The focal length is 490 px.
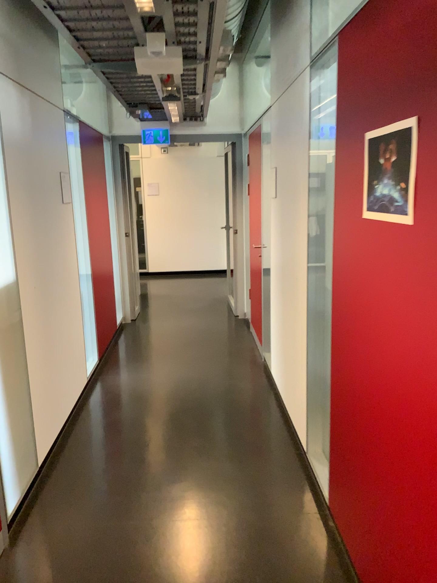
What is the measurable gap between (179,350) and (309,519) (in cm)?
264

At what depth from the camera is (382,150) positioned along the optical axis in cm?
152

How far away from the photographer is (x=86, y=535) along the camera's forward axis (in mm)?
2258

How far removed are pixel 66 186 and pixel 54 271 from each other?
0.66 metres

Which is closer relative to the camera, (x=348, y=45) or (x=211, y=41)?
(x=348, y=45)

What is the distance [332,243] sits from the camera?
198 centimetres

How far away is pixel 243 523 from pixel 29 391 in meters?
1.26

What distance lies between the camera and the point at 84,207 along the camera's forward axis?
13.1 ft

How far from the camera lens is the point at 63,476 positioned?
8.95 ft

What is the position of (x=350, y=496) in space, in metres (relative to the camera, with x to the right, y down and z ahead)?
(0.54, 0.85, 1.96)

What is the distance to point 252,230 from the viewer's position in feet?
15.0

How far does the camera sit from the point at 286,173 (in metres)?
2.84

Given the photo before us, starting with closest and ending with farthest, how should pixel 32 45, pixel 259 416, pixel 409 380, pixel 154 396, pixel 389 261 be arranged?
1. pixel 409 380
2. pixel 389 261
3. pixel 32 45
4. pixel 259 416
5. pixel 154 396

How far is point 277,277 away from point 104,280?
6.57ft

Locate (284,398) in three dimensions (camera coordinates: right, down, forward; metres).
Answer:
(0.42, 0.72, 3.08)

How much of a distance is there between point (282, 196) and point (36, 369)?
5.78 feet

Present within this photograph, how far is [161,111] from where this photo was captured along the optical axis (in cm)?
463

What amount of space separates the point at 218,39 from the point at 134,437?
2425mm

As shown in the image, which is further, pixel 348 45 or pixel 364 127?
pixel 348 45

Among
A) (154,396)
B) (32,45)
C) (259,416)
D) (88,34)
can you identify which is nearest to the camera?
(88,34)

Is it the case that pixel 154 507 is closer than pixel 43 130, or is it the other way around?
pixel 154 507

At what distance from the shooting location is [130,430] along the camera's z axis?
3.25 m

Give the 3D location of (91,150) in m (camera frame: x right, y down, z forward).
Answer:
(-1.10, -1.17, 4.22)
